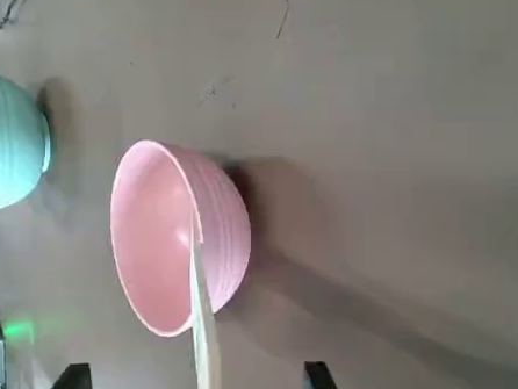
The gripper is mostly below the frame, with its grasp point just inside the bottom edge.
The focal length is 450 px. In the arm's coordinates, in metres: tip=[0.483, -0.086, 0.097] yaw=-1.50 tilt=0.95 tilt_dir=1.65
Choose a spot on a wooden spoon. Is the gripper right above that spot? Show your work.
Wooden spoon: at (204, 335)
Going straight down, the gripper lands at: (378, 312)
Gap right in the image ≈ 0.006 m, after correcting for the viewing angle (in raw pixels, the point is left of the landing spot)
Gap up in the image ≈ 0.016 m, after correcting for the viewing angle (in raw pixels, the point is below the landing spot)
Image right, in the arm's axes = (cos(yaw), sin(yaw)) = (cos(-1.50), sin(-1.50)) = (0.071, -0.997)
Image up, in the arm's axes = (-sin(yaw), cos(yaw)) = (0.997, 0.071)
Move = gap right · image right + gap up · image up = 0.006 · (0.071, -0.997) + 0.016 · (0.997, 0.071) = (0.016, -0.005) m
New position = tip + move = (0.483, -0.086) + (0.016, -0.005) = (0.499, -0.091) m
Length of the move = √(0.016² + (-0.005)²) = 0.017 m
Lined up (within 0.02 m)? 0.017 < 0.02, so yes
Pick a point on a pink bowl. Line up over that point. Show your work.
Pink bowl: at (179, 239)
Going straight down, the gripper lands at: (378, 312)
Gap right in the image ≈ -0.156 m
Gap up in the image ≈ 0.015 m
Image right, in the arm's axes = (cos(yaw), sin(yaw)) = (cos(-1.50), sin(-1.50)) = (0.071, -0.997)
Image up, in the arm's axes = (-sin(yaw), cos(yaw)) = (0.997, 0.071)
Move = gap right · image right + gap up · image up = -0.156 · (0.071, -0.997) + 0.015 · (0.997, 0.071) = (0.004, 0.157) m
New position = tip + move = (0.483, -0.086) + (0.004, 0.157) = (0.487, 0.071) m
Length of the move = √(0.004² + 0.157²) = 0.157 m
Already lined up (within 0.02 m)? 0.157 ≥ 0.02, so no
